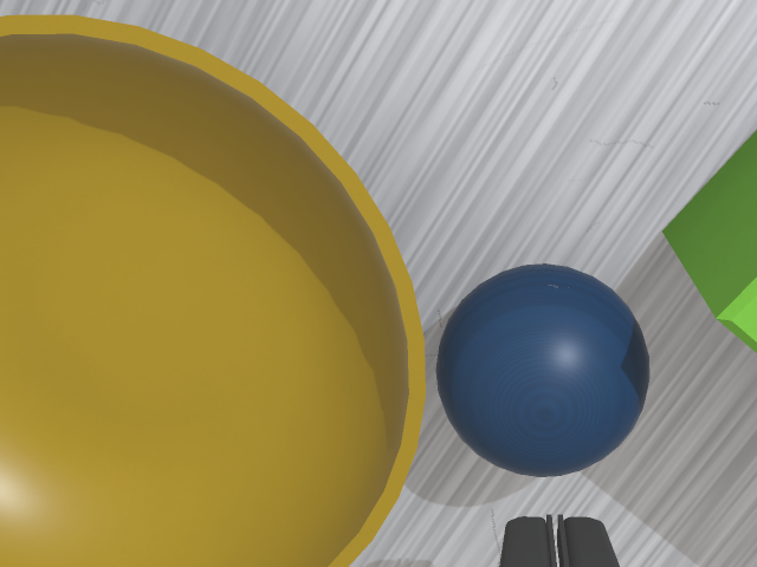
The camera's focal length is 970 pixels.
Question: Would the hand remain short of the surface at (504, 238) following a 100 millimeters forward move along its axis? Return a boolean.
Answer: False

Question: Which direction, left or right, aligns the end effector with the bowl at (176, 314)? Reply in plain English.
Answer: Easy: left.

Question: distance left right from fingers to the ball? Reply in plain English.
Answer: That's 1 millimeter left.

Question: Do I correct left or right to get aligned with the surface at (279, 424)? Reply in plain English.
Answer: My answer: left.

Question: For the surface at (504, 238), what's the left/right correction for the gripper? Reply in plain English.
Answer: 7 millimeters left to line up with the surface at (504, 238).

